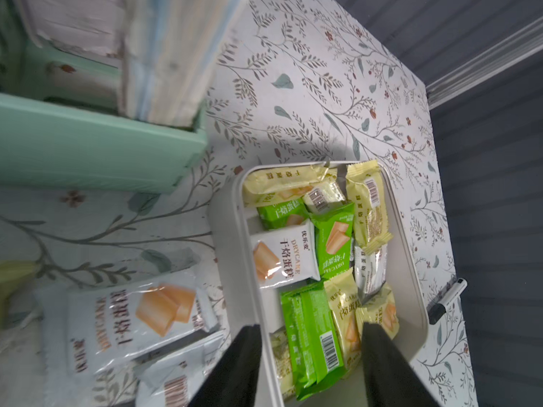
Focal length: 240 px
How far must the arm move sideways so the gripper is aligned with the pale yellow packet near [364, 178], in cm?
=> 5.6 to the right
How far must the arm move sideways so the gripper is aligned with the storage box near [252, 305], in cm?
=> 3.5 to the left
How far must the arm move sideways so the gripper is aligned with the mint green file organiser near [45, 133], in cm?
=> 10.1 to the left
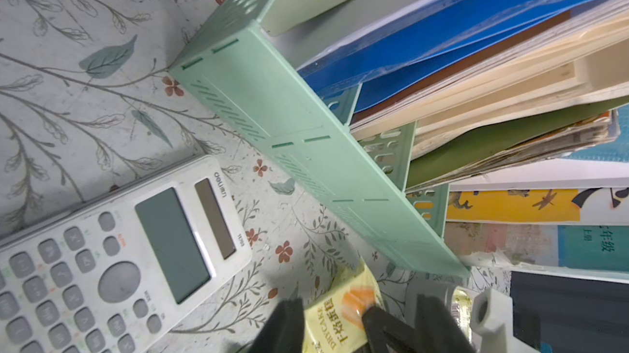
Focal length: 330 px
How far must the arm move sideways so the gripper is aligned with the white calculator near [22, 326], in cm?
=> 14.0 to the left
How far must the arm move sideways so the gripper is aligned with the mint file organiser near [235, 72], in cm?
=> 7.0 to the left
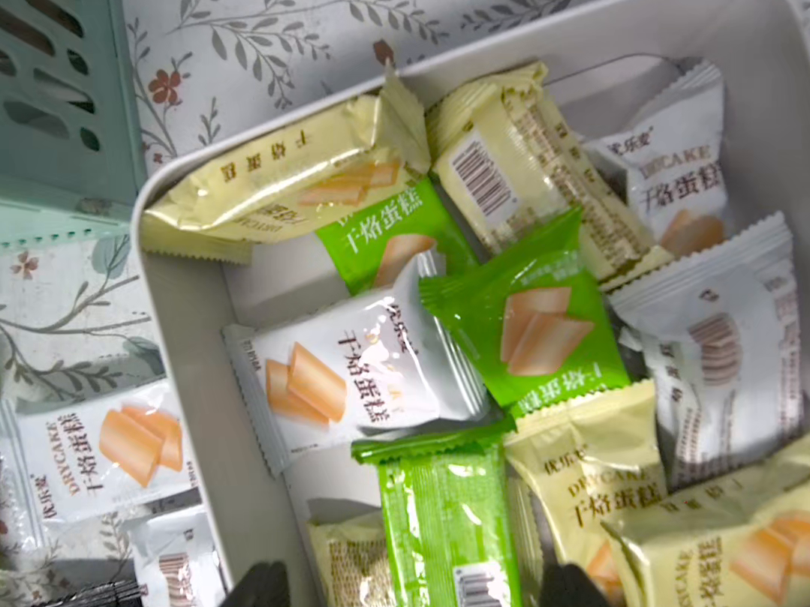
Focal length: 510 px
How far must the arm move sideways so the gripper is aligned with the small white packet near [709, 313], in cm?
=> 8.4 to the right
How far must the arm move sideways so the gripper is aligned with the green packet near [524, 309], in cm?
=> 3.0 to the right
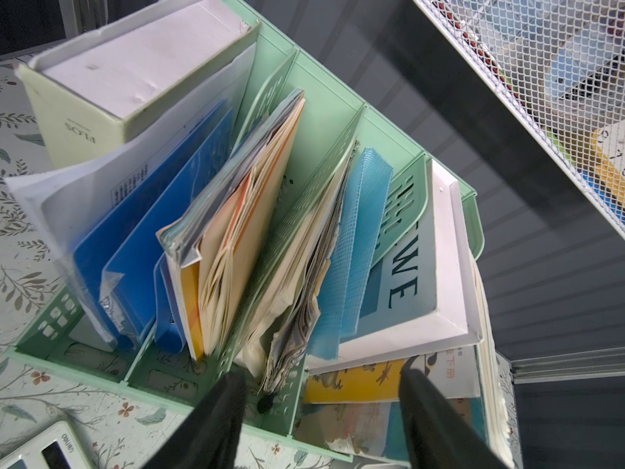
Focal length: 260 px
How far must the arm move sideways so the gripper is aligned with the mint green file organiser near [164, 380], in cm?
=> 17.8 to the left
